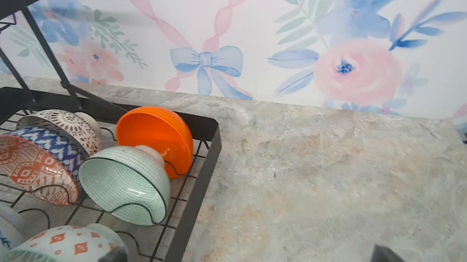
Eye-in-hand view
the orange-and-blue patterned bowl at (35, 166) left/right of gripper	left
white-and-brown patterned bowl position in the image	(63, 123)
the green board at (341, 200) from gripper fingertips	not in view
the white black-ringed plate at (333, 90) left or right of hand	no white black-ringed plate visible
